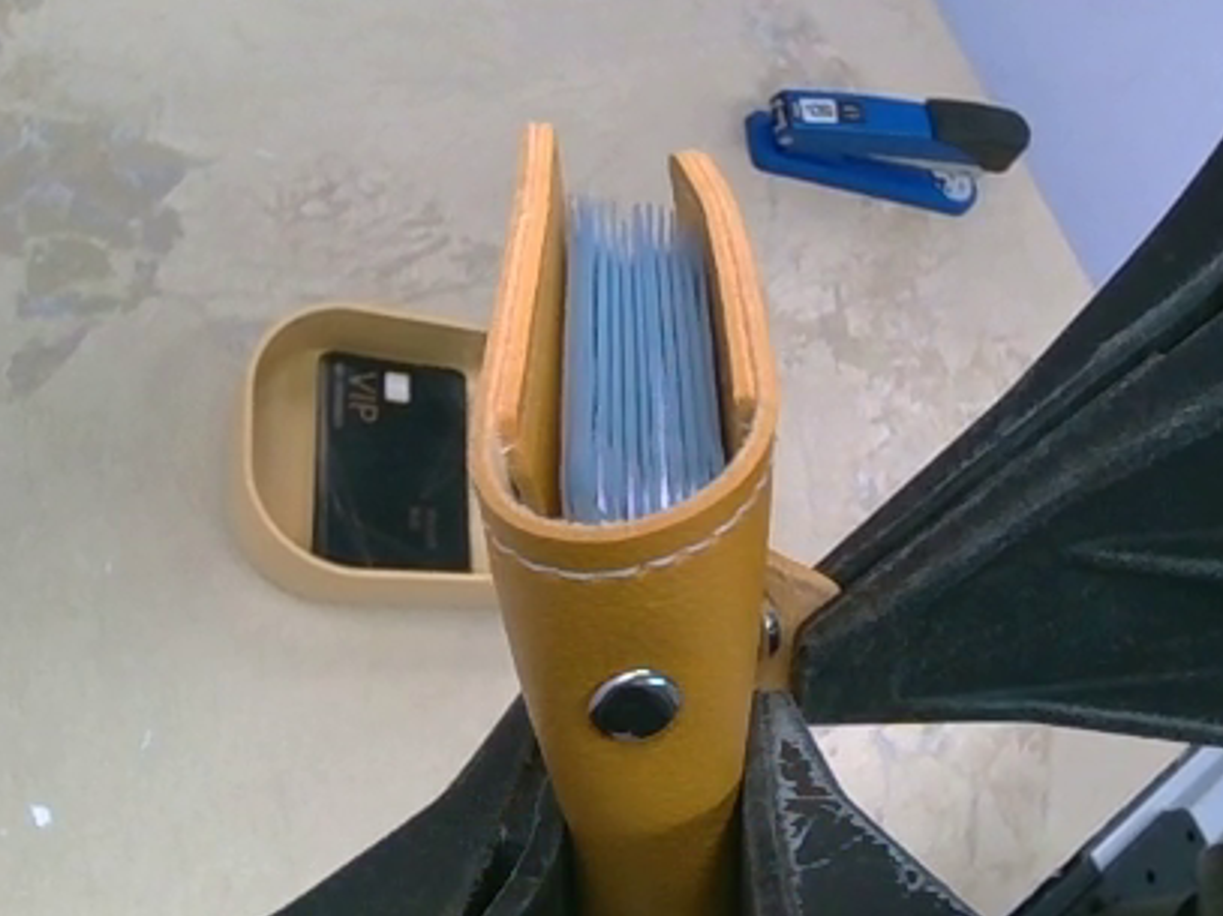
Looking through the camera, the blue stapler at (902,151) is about 66.9 cm away.
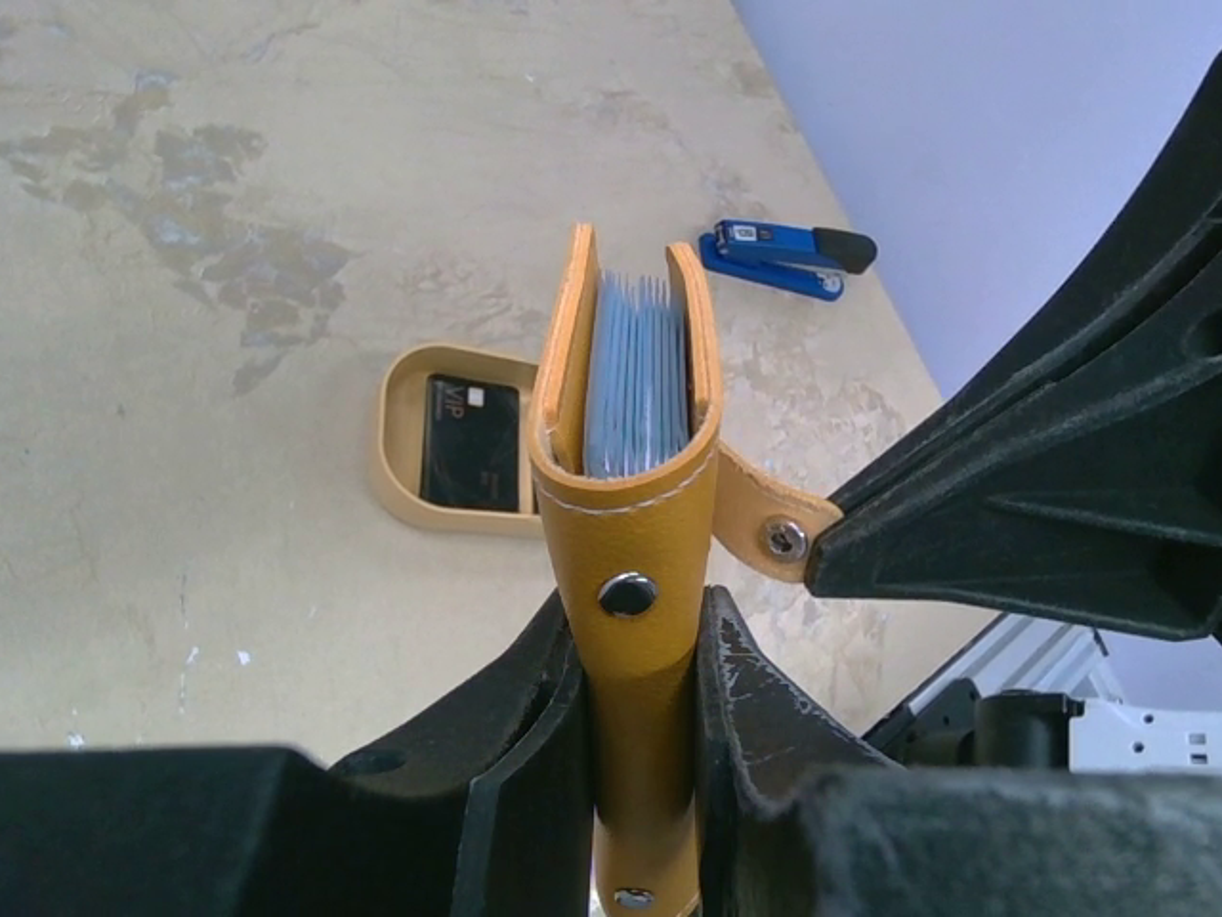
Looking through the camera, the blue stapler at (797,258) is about 67.7 cm away.
